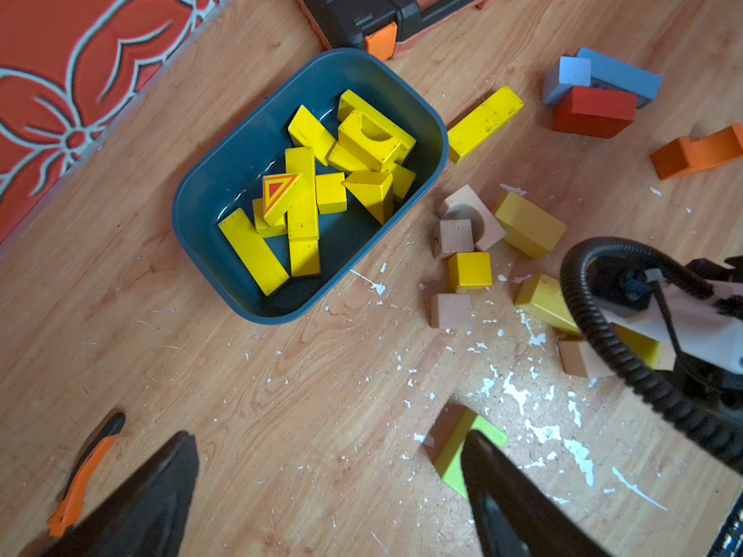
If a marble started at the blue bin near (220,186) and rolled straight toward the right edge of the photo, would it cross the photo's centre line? yes
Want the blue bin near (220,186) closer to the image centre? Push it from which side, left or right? left
